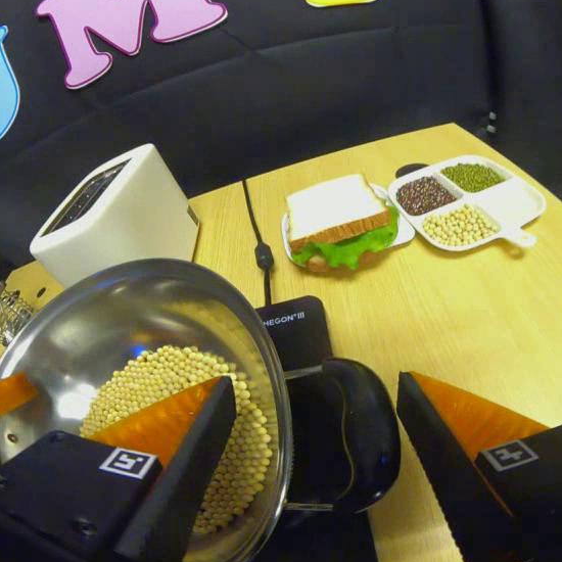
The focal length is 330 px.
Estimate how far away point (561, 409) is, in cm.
14.5
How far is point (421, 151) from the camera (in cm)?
44.7
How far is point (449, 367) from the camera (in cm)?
20.8
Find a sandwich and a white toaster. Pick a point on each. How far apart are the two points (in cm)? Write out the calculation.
Sandwich: pixel (343, 222), depth ≈ 30.1 cm
White toaster: pixel (126, 219), depth ≈ 28.9 cm
Gap across the image ≈ 21.5 cm
Depth gap = 30.1 - 28.9 = 1.2 cm
Distance = sqrt(gap across the image^2 + depth gap^2) = sqrt(21.5^2 + 1.2^2) = 21.5 cm
